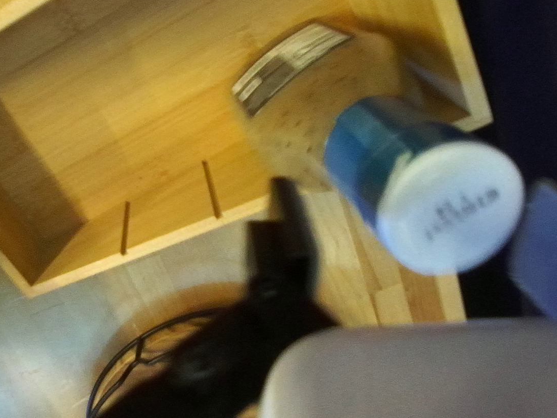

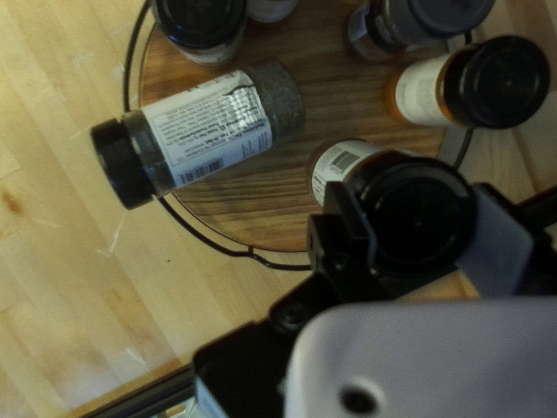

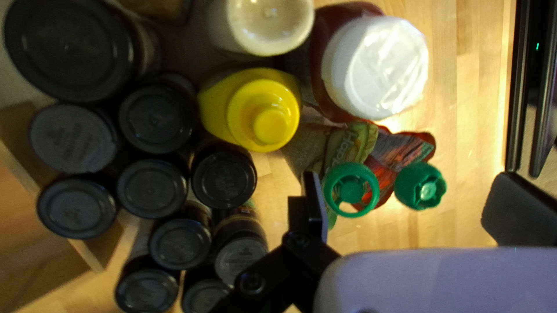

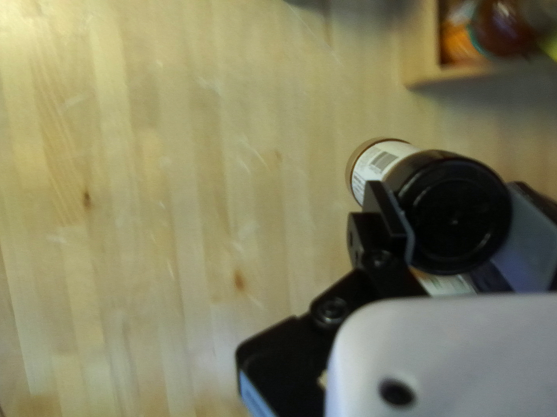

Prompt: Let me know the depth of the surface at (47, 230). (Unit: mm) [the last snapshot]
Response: Its depth is about 409 mm.

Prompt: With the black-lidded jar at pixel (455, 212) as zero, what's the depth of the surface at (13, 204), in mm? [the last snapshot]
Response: The gap is 252 mm.

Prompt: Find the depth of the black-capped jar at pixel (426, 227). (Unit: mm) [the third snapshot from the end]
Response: It's 156 mm away.

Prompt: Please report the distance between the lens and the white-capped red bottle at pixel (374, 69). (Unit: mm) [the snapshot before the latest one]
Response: The depth is 157 mm.

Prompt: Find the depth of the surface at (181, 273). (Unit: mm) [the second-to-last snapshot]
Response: Looks like 235 mm.

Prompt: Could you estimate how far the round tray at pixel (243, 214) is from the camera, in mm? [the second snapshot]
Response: Its depth is about 321 mm.

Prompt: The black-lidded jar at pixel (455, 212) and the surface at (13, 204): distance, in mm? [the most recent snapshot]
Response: approx 411 mm

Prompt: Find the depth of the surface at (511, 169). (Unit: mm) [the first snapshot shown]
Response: Depth: 142 mm.

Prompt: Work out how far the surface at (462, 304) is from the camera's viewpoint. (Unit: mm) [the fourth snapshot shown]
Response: I'd estimate 79 mm.

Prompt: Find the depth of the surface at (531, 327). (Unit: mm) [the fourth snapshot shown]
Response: Roughly 73 mm from the viewpoint.

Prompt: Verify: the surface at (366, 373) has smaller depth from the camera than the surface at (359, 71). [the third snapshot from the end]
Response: yep

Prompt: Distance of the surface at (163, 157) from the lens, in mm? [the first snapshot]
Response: It's about 355 mm away.

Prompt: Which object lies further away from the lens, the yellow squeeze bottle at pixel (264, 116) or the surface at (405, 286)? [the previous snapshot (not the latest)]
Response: The more distant is the yellow squeeze bottle at pixel (264, 116).

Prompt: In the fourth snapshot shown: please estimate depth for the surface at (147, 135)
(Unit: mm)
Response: I'd say 397 mm.

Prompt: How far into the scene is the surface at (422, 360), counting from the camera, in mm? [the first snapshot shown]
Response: Maybe 79 mm.

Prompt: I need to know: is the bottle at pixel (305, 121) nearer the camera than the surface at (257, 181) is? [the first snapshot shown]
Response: yep

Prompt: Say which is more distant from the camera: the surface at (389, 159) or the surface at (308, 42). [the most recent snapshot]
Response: Probably the surface at (308, 42).

